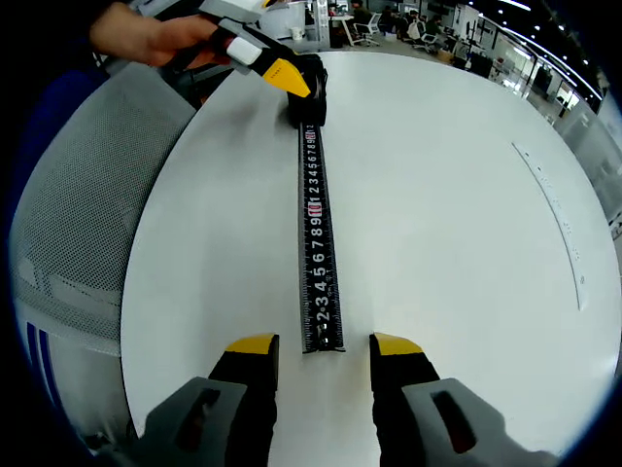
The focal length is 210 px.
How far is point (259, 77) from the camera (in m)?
0.339
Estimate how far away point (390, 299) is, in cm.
13.7
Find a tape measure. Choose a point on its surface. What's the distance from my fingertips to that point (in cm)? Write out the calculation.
Where the fingertips would meet: pixel (325, 333), depth ≈ 12.5 cm
Tape measure: pixel (321, 310), depth ≈ 11.7 cm
Ahead = object depth - fingertip depth = 11.7 - 12.5 = -0.8 cm
Right of the fingertips ≈ -0.3 cm
Down from the fingertips ≈ -1.9 cm
Total distance = √(ahead² + right² + down²) = √((-0.8)² + (-0.3)² + (-1.9)²) = 2.1 cm
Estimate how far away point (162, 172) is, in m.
0.222
